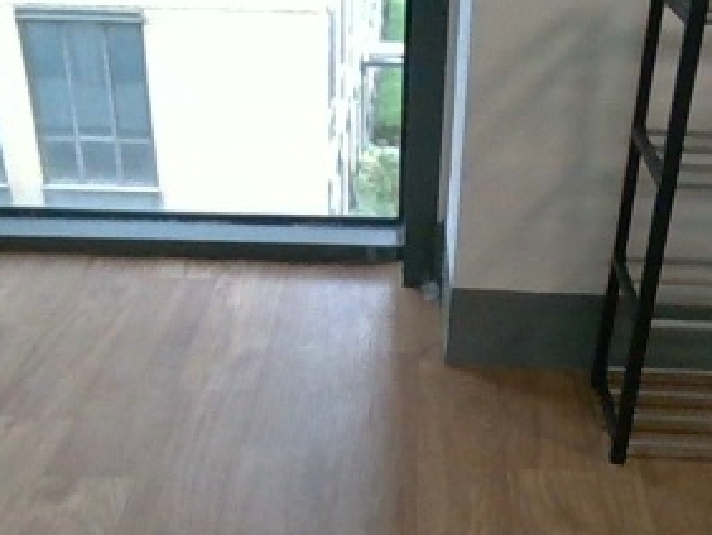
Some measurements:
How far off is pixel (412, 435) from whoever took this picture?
about 1.06 m

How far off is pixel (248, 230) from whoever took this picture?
about 1.57 m

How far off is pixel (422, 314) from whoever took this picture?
about 1.32 m

